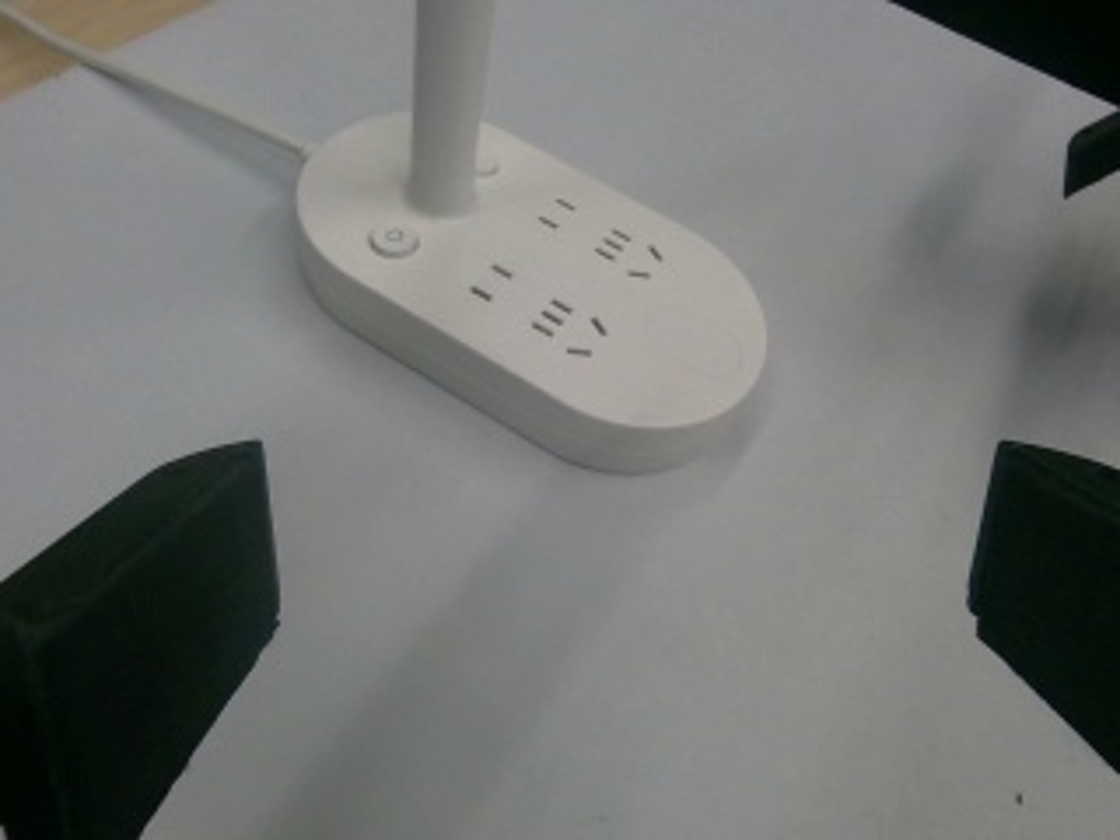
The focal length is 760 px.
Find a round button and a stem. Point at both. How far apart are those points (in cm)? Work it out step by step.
Round button: pixel (390, 239), depth ≈ 25.7 cm
Stem: pixel (449, 85), depth ≈ 22.9 cm
Difference across the image ≈ 4.7 cm
Depth difference = 25.7 − 22.9 = 2.8 cm
Straight-line distance = √(difference across the image² + depth difference²) = √(4.7² + 2.8²) = 5.5 cm
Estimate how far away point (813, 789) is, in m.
0.215
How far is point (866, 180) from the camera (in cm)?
37.6
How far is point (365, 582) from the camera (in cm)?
22.6
